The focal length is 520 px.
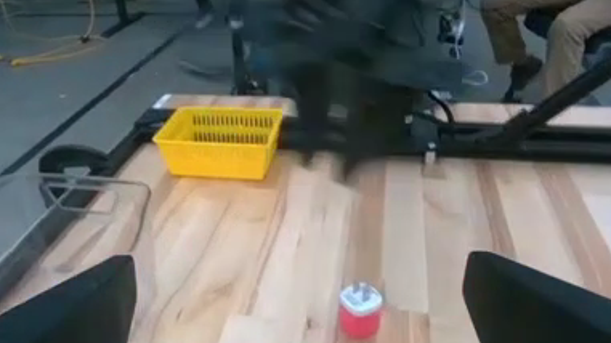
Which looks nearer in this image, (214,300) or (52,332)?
(52,332)

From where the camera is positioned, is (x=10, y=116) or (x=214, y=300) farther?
(x=10, y=116)

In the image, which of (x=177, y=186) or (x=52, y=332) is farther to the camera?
(x=177, y=186)

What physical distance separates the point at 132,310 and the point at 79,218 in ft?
1.81

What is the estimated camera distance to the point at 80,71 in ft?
12.41

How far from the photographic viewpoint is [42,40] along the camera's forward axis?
4.44m

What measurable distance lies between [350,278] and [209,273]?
14.0cm

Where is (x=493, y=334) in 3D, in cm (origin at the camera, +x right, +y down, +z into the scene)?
(3.5, 3.0, 9.9)

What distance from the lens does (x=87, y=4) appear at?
16.863ft

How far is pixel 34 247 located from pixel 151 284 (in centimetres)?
14.8

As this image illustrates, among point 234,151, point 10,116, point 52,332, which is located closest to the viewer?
point 52,332

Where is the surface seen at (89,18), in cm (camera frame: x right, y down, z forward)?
(-216.0, -152.6, 502.8)

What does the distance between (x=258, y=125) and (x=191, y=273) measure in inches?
11.43

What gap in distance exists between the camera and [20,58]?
4.07 m

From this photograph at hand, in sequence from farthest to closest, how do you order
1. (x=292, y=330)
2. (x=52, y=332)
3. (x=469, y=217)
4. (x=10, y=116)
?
(x=10, y=116) → (x=469, y=217) → (x=292, y=330) → (x=52, y=332)

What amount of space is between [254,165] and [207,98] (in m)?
0.31

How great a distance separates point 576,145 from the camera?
703 mm

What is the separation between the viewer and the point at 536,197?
62.4 centimetres

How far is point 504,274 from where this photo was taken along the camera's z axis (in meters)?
0.10

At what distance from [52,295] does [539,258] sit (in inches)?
20.92

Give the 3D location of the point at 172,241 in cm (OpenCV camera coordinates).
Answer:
(-14.8, 7.7, 56.2)

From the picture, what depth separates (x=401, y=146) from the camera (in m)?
0.71

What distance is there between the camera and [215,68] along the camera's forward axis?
12.163ft
